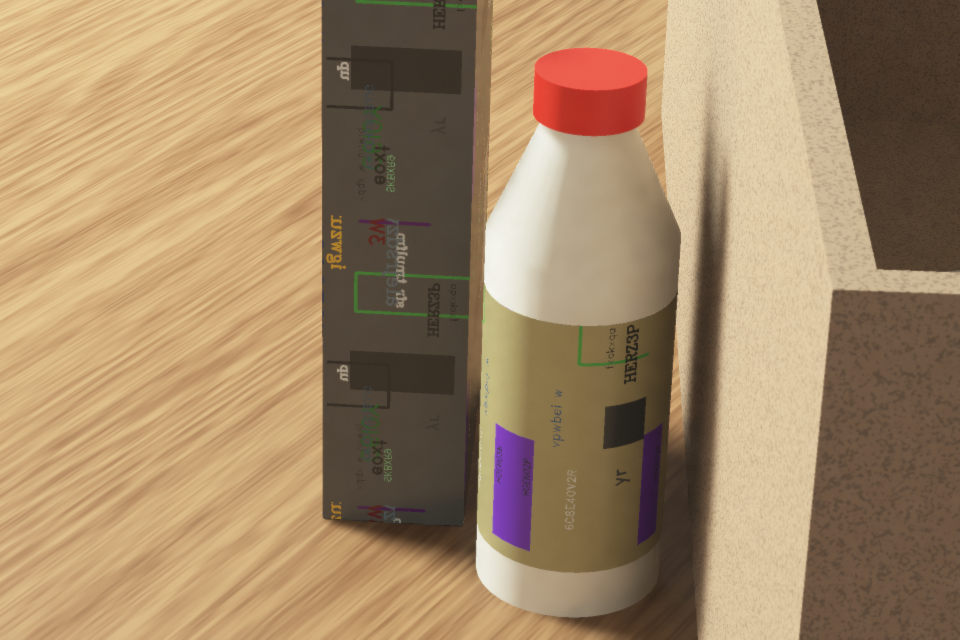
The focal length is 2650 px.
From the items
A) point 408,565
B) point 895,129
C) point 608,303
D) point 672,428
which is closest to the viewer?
point 608,303

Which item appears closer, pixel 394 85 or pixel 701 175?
pixel 394 85

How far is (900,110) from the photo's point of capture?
1.064 meters

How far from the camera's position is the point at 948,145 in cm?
104.6

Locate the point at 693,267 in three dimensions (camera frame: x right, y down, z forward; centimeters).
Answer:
(6.7, -1.6, 82.4)

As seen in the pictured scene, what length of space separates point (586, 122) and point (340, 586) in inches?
6.30

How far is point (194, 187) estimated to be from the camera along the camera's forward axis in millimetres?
1000

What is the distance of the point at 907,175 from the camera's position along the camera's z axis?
1019 mm

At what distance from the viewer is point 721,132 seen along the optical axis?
2.371 feet

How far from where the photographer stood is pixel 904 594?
1.543 ft

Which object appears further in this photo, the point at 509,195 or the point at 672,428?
the point at 672,428

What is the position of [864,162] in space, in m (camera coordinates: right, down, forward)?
(0.150, -0.061, 1.029)

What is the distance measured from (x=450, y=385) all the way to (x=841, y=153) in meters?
0.288

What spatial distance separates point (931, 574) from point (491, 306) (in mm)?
268

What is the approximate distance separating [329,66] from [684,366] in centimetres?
18.7

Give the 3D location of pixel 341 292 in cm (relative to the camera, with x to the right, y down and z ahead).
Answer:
(-4.0, -0.8, 75.5)

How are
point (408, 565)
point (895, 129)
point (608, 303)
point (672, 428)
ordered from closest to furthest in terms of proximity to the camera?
point (608, 303), point (408, 565), point (672, 428), point (895, 129)

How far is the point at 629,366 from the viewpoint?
2.344 ft

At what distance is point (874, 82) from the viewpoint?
1059mm

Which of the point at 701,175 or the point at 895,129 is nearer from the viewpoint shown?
the point at 701,175

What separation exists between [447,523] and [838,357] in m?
0.351

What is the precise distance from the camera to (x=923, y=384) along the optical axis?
0.451 m

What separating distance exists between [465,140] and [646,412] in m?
0.090
